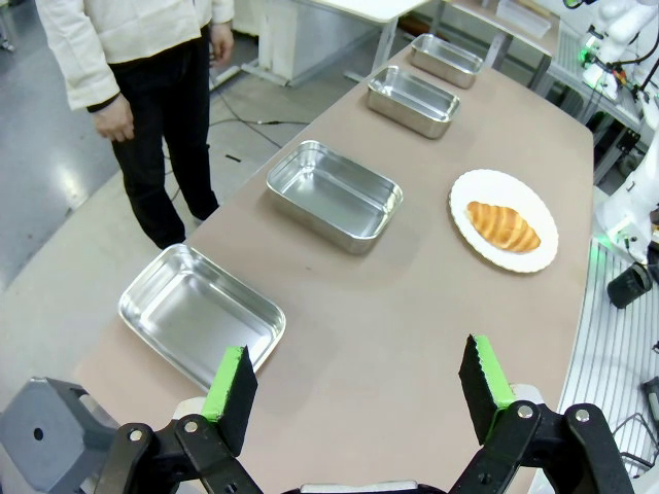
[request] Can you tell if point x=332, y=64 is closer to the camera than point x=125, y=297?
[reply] no
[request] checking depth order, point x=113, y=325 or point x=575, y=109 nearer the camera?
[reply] point x=113, y=325
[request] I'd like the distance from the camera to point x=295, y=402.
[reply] 0.421 m
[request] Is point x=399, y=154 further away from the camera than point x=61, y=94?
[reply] no
